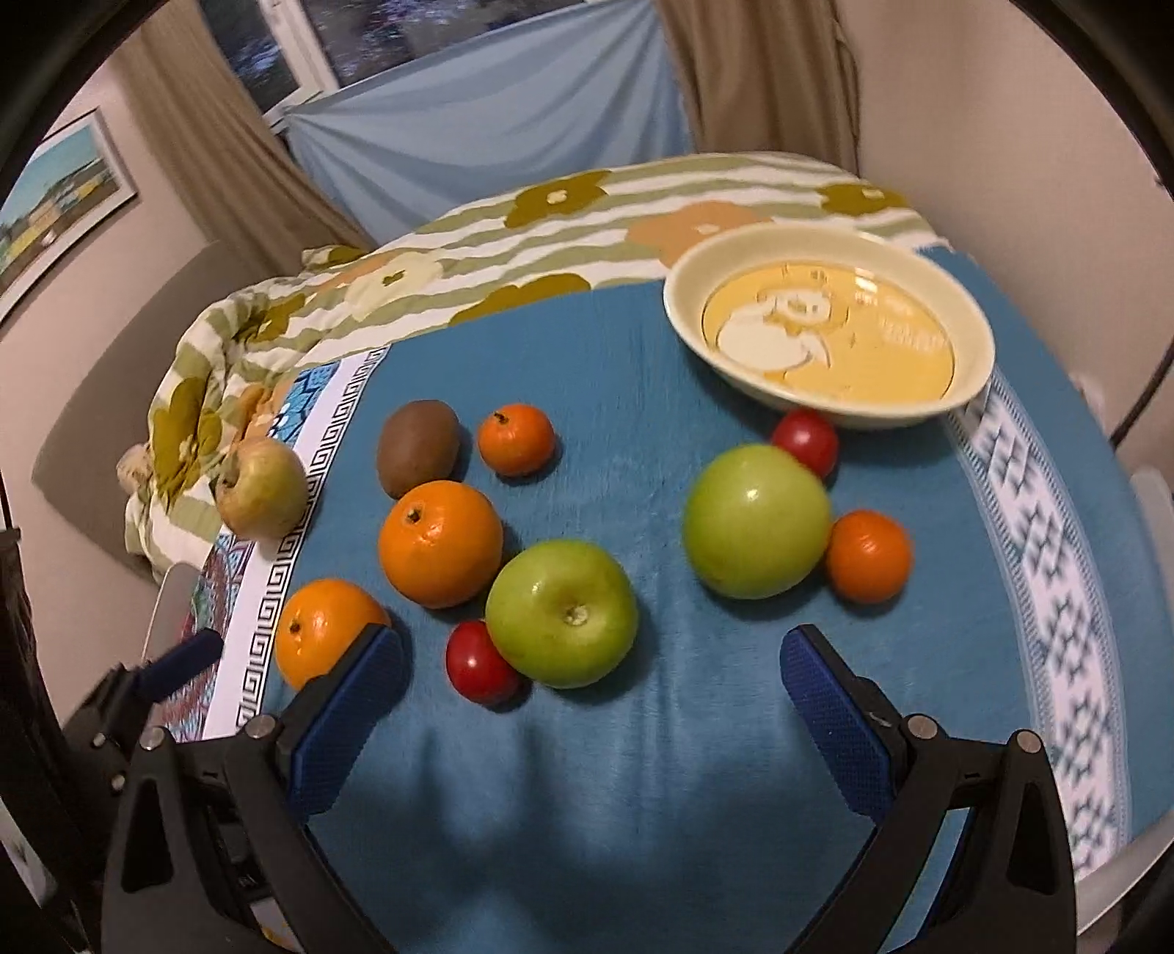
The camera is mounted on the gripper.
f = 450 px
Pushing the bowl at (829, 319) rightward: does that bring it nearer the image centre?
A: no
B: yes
A
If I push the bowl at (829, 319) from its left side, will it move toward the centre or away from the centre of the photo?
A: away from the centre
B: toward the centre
A
